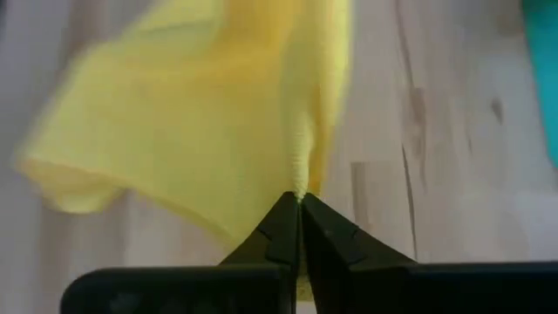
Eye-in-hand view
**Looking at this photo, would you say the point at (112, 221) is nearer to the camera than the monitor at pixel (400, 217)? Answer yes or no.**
I can't find the monitor in this picture.

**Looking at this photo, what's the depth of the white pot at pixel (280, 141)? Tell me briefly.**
I don't see any white pot in this image.

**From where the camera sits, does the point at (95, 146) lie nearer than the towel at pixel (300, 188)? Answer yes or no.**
No.

